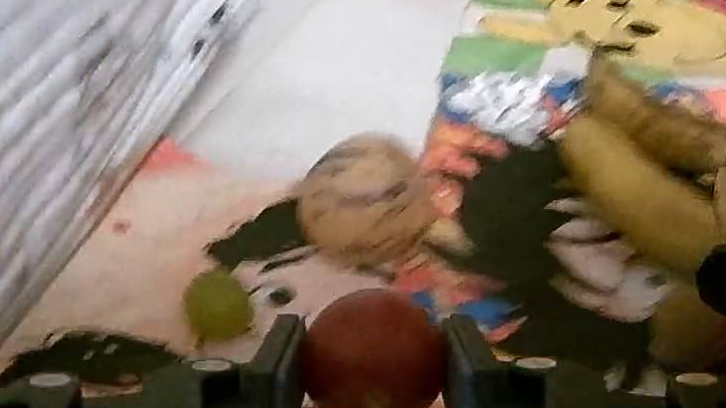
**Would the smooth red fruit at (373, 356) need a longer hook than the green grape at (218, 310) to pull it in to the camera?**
no

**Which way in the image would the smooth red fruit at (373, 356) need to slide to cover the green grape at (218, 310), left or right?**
left

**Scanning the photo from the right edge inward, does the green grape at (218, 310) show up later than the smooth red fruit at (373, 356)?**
yes

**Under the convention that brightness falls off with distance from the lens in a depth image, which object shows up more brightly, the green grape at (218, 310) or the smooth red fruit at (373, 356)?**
the smooth red fruit

